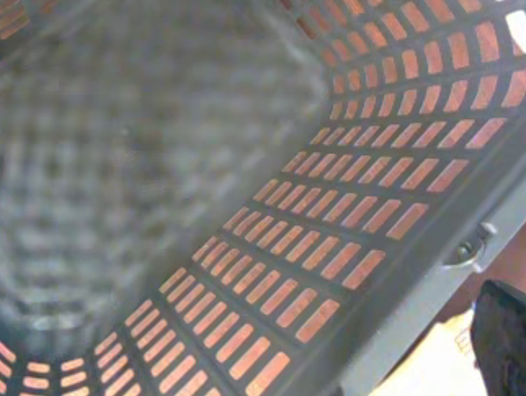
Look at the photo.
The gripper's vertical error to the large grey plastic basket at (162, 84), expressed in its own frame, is 10.0 centimeters down.
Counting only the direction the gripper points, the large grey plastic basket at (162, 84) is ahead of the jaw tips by 36.3 centimeters.
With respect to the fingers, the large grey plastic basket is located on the left.
